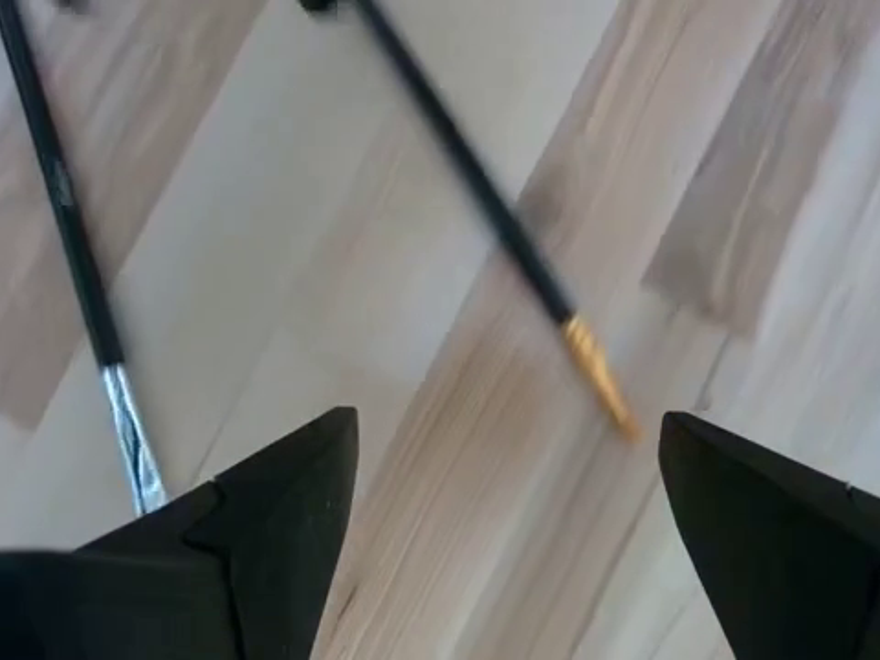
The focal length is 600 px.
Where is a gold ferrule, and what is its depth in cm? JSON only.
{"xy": [587, 351], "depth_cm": 17.4}
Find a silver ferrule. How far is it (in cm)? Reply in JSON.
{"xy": [143, 473], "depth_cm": 16.3}
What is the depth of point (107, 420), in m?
0.162
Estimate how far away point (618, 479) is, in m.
0.176
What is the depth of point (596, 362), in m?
0.174
